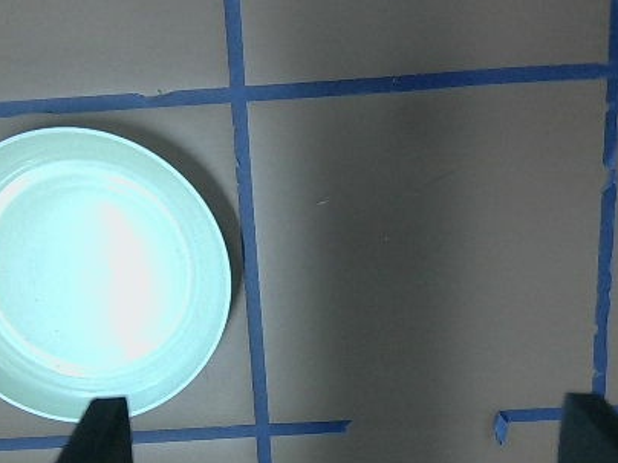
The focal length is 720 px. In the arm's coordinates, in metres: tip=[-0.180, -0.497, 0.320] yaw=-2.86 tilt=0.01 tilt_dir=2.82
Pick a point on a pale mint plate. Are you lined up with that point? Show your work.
Pale mint plate: at (77, 260)
Going straight down, the gripper lands at: (315, 197)
Gap right in the picture ≈ -0.159 m
Gap up in the picture ≈ -0.038 m
Picture right, in the arm's axes = (cos(yaw), sin(yaw)) = (cos(-2.86), sin(-2.86)) = (-0.961, -0.278)
Picture up, in the arm's axes = (-sin(yaw), cos(yaw)) = (0.278, -0.961)
Move = gap right × picture right + gap up × picture up = -0.159 × (-0.961, -0.278) + (-0.038) × (0.278, -0.961) = (0.142, 0.081) m
Target = tip + move = (-0.180, -0.497) + (0.142, 0.081) = (-0.038, -0.416) m
Length of the move = √(0.142² + 0.081²) = 0.163 m
Lined up (within 0.02 m)? 0.163 ≥ 0.02, so no
